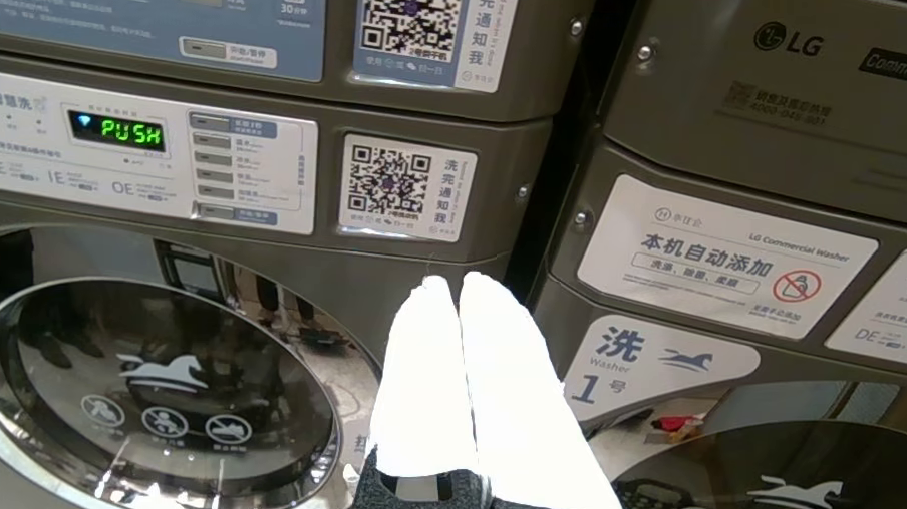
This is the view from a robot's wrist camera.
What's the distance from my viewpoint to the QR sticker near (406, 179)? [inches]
Roughly 20.0in.

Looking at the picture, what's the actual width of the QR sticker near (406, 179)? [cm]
Somewhere near 9.7cm.

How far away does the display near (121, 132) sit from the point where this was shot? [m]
0.488m, roughly.

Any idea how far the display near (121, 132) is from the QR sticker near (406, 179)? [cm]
Around 21.6cm, point to point.

